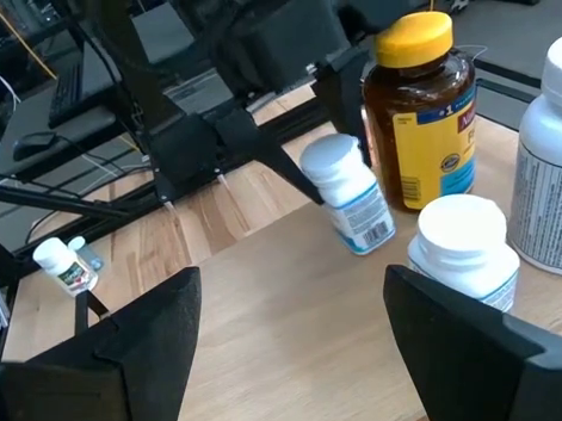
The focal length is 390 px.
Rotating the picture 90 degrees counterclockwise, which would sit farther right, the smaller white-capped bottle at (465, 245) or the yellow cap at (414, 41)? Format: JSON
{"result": "the smaller white-capped bottle"}
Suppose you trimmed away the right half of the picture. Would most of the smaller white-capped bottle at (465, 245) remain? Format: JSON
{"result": "no"}
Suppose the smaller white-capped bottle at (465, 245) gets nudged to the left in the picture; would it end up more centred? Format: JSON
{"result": "yes"}
